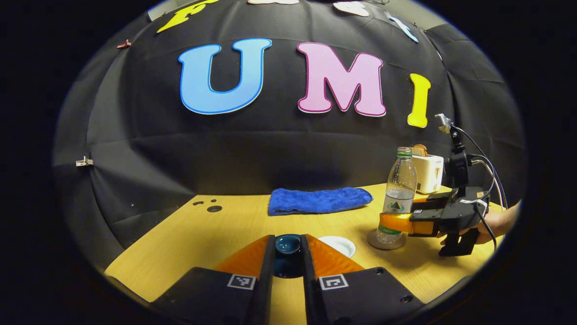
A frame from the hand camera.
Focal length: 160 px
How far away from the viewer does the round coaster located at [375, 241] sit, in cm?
26.8
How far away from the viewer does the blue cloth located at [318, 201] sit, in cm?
50.7
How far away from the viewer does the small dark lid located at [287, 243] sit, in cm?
12.8
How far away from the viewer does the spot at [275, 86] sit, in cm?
44.2
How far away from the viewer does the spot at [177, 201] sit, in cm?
52.4
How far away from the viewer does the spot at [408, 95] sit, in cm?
48.0
